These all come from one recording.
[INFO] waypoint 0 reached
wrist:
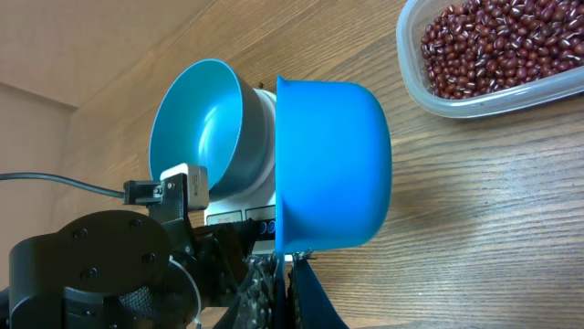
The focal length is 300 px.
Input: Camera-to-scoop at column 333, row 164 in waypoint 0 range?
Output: 90 mm.
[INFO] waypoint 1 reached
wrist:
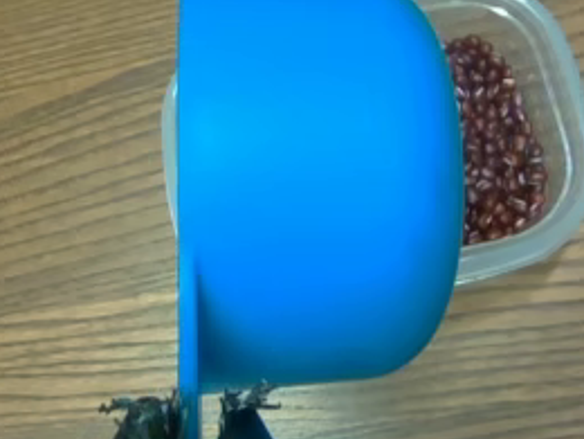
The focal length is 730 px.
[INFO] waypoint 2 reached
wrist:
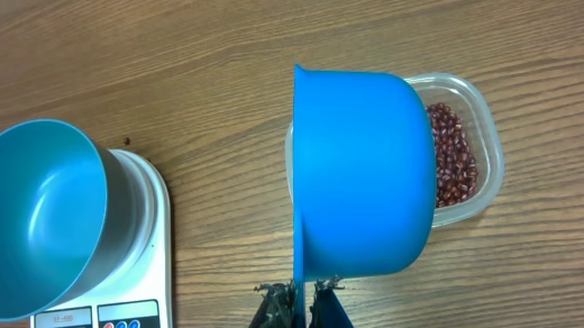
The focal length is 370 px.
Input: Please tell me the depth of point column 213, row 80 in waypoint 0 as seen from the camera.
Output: 361 mm.
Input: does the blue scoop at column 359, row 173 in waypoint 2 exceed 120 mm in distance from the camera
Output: No.
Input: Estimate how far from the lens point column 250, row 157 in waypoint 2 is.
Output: 383 mm.
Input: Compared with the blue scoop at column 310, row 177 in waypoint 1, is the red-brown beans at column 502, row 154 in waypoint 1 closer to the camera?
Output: No.
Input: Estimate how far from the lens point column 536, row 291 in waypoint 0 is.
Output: 209 mm.
